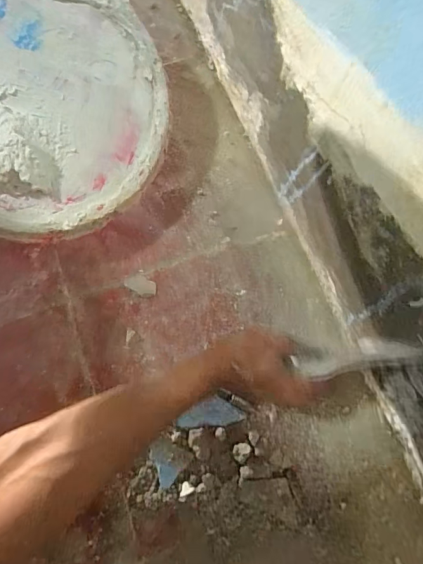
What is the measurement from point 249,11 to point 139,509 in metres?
0.571

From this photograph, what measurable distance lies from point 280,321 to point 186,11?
50.0cm

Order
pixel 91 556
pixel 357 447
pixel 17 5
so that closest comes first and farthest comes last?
pixel 17 5 < pixel 91 556 < pixel 357 447

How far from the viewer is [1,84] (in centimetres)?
35.7

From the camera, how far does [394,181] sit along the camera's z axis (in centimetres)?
33.2

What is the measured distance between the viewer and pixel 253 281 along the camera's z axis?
510 mm

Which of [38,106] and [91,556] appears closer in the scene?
[38,106]

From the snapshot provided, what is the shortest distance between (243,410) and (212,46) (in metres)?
0.502

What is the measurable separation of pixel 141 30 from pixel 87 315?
35.1 cm

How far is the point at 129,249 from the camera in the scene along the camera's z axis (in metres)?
0.495

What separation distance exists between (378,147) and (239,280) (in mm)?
234

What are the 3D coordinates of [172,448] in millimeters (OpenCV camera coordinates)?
(-47, 182, 460)

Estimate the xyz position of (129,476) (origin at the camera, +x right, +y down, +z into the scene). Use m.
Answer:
(-0.094, 0.210, 0.451)

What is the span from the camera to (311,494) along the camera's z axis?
480mm

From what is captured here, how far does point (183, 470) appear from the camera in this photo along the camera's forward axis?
45.7cm

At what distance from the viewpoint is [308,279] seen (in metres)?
0.522

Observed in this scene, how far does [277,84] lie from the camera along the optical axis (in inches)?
16.64

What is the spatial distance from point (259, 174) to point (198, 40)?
24.7 cm

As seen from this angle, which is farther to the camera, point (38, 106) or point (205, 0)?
point (205, 0)

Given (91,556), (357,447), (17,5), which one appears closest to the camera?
(17,5)

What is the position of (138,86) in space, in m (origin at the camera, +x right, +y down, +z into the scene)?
(-0.087, -0.235, 0.424)

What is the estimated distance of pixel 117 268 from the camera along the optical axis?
488 millimetres

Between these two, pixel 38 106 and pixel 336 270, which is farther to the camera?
pixel 336 270
